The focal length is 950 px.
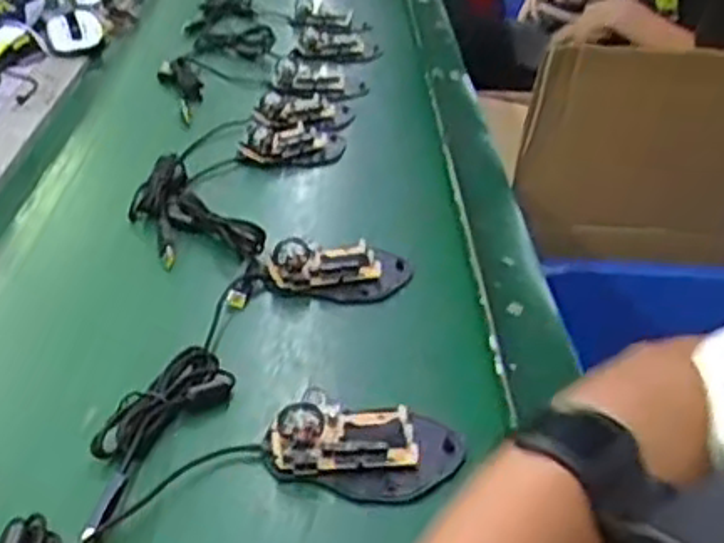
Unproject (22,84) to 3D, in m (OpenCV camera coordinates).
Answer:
(-0.367, -0.202, 1.012)

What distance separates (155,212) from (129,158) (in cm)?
10.7

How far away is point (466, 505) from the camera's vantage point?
0.333m

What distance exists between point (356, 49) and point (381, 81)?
0.107 m

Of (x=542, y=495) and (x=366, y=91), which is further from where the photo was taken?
(x=366, y=91)

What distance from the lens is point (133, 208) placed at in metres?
0.757

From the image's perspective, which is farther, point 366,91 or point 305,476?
point 366,91

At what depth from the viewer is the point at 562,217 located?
91.2cm

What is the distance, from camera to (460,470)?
0.522 m

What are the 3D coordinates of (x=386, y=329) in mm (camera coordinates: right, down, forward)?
(16, 38, 628)

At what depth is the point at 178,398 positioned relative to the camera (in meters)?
0.547

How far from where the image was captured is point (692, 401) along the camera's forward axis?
413 mm

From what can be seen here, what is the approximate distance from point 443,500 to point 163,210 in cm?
35.9

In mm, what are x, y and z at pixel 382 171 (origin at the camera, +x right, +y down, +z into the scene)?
(18, -88, 838)

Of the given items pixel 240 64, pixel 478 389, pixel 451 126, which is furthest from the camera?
pixel 240 64

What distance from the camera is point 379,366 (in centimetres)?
59.0

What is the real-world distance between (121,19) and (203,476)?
0.844 metres

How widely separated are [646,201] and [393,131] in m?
0.256

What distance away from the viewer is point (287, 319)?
649mm

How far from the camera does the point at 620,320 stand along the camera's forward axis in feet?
2.695

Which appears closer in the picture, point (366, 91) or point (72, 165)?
point (72, 165)

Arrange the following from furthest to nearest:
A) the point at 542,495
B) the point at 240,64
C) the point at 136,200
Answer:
the point at 240,64, the point at 136,200, the point at 542,495

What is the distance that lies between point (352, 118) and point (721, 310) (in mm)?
392
